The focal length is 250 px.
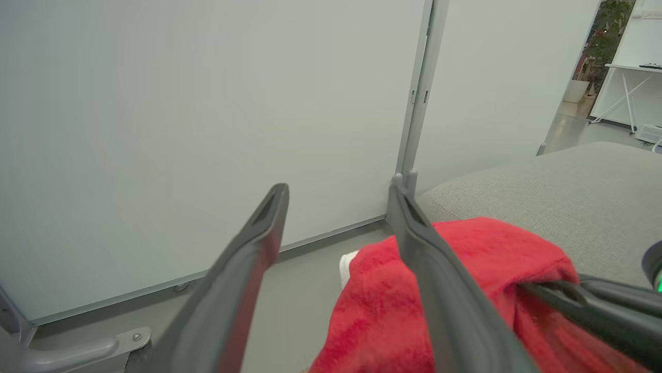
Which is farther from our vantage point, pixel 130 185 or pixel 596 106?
pixel 596 106

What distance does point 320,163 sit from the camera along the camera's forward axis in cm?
66.6

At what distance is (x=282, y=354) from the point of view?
538 millimetres

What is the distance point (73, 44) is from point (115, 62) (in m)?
0.054

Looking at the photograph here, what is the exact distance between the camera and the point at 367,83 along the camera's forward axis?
63.3 cm

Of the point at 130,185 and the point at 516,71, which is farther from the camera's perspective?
the point at 516,71

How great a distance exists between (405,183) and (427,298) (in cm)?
82.4

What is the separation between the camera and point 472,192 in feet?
1.672

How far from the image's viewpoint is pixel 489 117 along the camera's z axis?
943 millimetres

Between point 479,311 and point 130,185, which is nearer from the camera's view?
point 479,311

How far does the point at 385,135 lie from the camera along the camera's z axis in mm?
736

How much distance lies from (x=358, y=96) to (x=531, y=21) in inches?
28.64

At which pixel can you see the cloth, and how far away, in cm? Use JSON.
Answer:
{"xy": [498, 257], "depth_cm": 13.1}

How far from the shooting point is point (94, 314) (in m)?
0.572

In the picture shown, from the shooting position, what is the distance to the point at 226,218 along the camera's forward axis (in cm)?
59.6

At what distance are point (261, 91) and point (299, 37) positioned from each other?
133 mm

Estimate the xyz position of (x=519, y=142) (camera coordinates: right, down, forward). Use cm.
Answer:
(85.9, -16.6, 113.4)

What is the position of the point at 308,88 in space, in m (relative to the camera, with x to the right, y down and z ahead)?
(-0.051, -0.200, 0.561)
